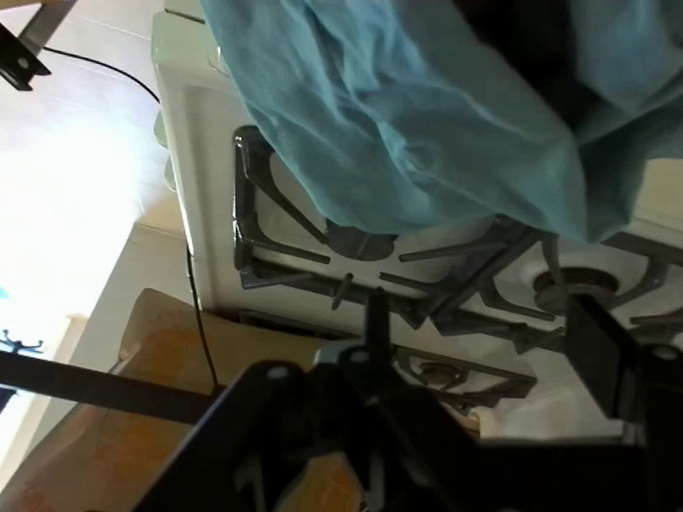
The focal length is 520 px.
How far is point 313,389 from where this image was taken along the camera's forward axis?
119 mm

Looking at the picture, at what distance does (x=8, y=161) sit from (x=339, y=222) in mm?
2317

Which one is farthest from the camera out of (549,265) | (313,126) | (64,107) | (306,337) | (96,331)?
(96,331)

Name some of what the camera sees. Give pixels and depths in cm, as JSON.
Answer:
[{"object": "gas stove", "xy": [206, 214], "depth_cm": 48.6}, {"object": "cloth", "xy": [425, 143], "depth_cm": 19.9}]

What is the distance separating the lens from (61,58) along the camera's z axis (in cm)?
157.1

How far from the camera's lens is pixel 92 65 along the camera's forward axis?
157.3 cm

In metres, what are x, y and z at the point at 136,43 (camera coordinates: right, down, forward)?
(-0.545, -0.569, 1.458)

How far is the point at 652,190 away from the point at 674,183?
15 mm

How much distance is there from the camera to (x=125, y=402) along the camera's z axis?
46.0cm

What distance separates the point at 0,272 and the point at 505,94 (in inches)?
153.33

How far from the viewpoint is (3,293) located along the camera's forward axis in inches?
146.29

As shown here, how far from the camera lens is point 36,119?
6.162 ft

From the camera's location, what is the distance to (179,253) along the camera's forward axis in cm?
245.3

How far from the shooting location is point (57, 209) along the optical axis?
8.139ft

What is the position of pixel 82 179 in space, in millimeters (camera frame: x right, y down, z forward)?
(-1026, -305, 2184)

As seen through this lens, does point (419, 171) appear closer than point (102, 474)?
Yes

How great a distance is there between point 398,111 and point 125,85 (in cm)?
164.3
